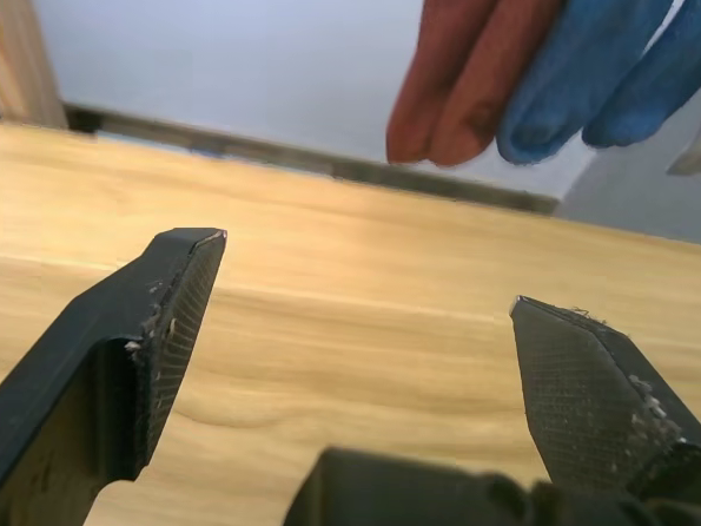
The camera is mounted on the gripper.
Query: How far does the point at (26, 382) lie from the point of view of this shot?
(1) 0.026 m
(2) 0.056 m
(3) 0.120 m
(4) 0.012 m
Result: (2) 0.056 m
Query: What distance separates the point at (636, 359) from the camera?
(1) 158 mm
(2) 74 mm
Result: (2) 74 mm
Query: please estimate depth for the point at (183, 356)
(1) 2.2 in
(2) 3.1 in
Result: (2) 3.1 in
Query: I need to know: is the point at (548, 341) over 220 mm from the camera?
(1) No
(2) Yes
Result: (1) No
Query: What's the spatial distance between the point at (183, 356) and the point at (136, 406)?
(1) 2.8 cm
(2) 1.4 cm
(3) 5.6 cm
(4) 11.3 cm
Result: (2) 1.4 cm
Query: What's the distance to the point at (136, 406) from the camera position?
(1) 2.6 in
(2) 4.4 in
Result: (1) 2.6 in
